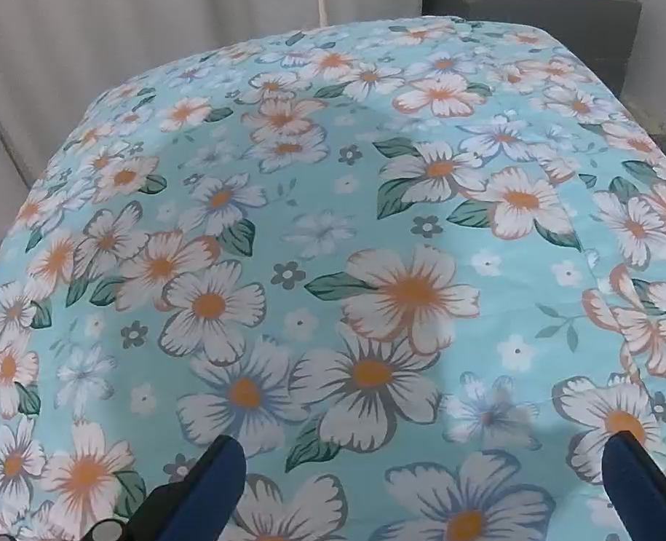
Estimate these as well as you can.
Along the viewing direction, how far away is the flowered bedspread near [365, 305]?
23 cm
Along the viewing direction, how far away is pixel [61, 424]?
22 cm
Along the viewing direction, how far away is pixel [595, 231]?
24 cm
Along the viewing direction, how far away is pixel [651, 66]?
106 cm
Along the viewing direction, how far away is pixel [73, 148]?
45 cm
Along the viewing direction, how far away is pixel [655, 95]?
109 cm
